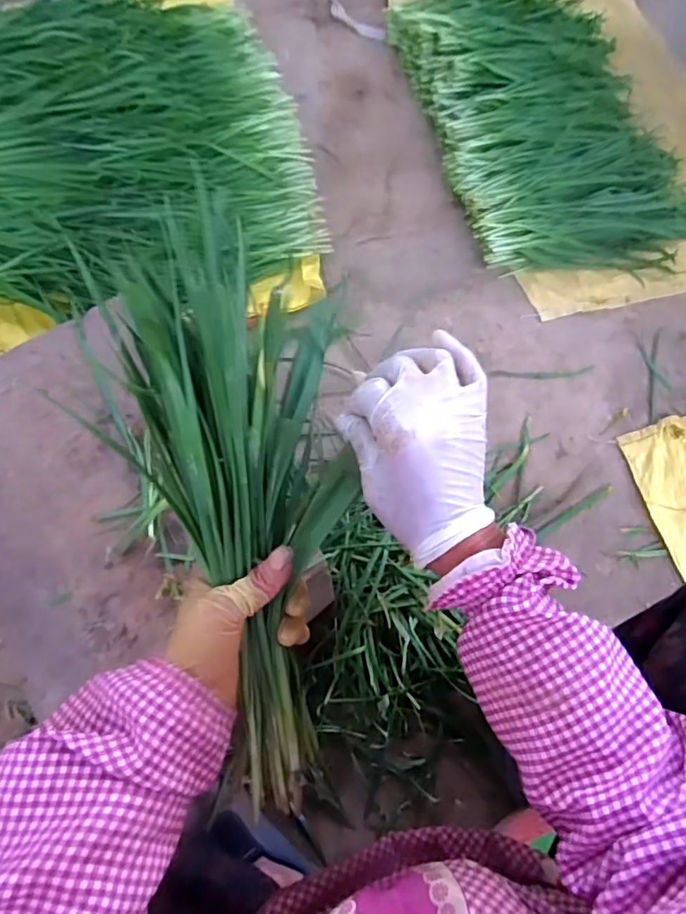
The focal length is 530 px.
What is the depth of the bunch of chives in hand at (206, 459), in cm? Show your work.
Edges: (198, 187), (281, 809)
Physical span ≈ 42.0 cm
Apparent span = √((281 - 198)² + (809 - 187)²) = 628 px
Distance = focal length · physical span / apparent span = 530 · 42.0 / 628 = 35.4 cm
